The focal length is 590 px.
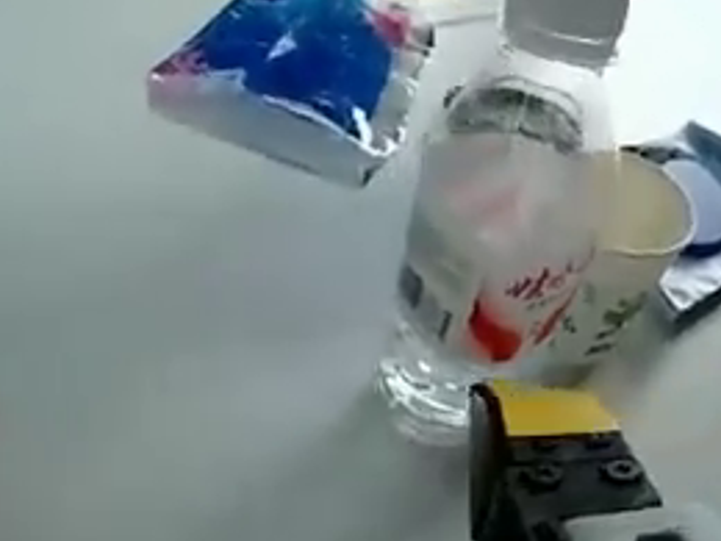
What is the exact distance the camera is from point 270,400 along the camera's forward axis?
0.773ft

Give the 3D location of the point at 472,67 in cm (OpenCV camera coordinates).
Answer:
(10.1, -16.6, 47.7)

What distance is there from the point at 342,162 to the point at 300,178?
117 mm

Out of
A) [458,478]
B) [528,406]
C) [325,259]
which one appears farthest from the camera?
[325,259]

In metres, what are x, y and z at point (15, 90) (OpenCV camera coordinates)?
(-0.263, -0.133, 0.379)

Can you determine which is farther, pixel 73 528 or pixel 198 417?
pixel 198 417

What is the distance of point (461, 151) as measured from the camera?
0.150 metres

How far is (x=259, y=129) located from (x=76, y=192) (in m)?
0.147

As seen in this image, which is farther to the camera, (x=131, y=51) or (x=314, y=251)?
(x=131, y=51)

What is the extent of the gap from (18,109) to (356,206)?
10.09 inches

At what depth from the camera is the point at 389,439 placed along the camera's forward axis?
9.07 inches

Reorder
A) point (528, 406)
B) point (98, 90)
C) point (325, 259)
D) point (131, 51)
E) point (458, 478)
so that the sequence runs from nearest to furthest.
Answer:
point (528, 406), point (458, 478), point (325, 259), point (98, 90), point (131, 51)

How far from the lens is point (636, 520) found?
0.260 ft

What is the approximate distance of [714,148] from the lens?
1.309ft

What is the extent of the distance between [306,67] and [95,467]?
0.183 metres

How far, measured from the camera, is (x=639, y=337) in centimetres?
28.1

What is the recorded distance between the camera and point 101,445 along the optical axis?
206 millimetres

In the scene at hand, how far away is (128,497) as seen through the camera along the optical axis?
0.194 meters

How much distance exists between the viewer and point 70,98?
1.239 ft

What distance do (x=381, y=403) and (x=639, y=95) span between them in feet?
1.324

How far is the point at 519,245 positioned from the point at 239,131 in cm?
12.9

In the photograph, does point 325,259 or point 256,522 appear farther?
point 325,259

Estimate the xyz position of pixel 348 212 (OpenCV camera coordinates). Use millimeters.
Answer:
(-7, -32, 326)
